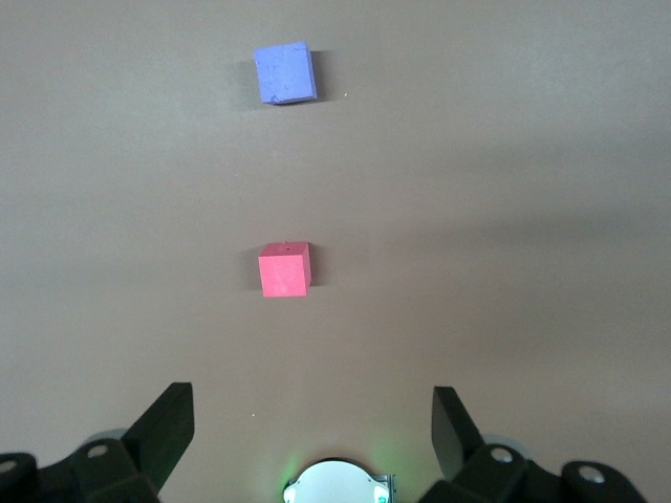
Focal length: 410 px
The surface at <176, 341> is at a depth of 0.652 meters.
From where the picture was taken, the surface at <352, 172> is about 0.557 meters away.
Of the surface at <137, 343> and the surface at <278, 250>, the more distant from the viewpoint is the surface at <137, 343>.
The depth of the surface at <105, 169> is 0.571 meters.
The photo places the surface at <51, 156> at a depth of 0.569 meters.
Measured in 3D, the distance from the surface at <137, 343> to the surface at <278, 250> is 0.301 meters.
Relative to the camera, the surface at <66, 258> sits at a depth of 0.616 meters.
